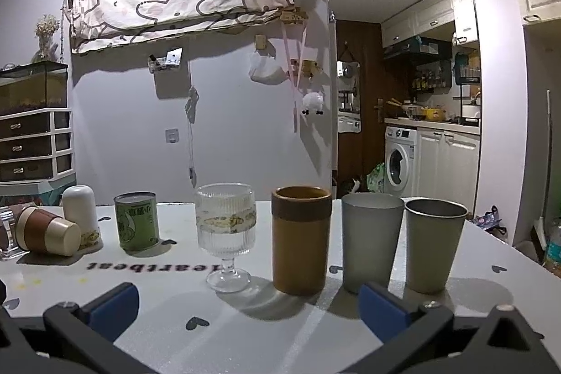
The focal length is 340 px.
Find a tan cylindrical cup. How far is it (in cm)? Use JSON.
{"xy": [301, 210], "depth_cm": 35.4}
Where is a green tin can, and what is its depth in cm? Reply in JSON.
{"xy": [136, 210], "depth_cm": 50.3}
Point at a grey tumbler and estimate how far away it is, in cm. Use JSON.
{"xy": [372, 216], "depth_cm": 34.0}
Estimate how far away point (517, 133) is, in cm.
129.7
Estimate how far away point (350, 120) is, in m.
3.289
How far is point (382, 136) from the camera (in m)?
3.285
